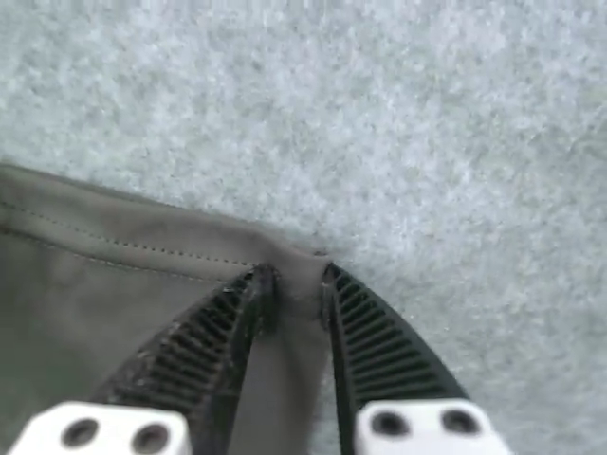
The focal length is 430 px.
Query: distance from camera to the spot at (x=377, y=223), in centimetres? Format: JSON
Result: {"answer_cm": 12.1}
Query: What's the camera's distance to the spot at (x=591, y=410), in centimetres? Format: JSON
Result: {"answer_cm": 13.1}
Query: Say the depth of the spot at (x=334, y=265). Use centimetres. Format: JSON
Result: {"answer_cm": 11.9}
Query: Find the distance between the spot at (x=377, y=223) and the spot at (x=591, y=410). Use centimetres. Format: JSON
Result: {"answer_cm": 8.9}
